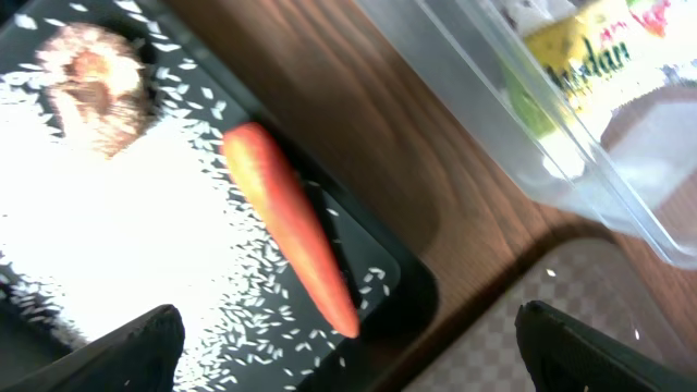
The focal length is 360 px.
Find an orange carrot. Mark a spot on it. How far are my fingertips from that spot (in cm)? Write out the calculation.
Where the fingertips would meet: pixel (347, 321), depth ≈ 9.5 cm
Orange carrot: pixel (263, 173), depth ≈ 18.0 cm
Forward = object depth - fingertip depth = 18.0 - 9.5 = 8.5 cm
Right of the fingertips ≈ -4.4 cm
Down from the fingertips ≈ -4.5 cm
Straight-line distance = √(forward² + right² + down²) = √(8.5² + (-4.4)² + (-4.5)²) = 10.6 cm
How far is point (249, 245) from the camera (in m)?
0.209
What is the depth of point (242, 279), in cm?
21.1
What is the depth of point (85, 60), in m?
0.168
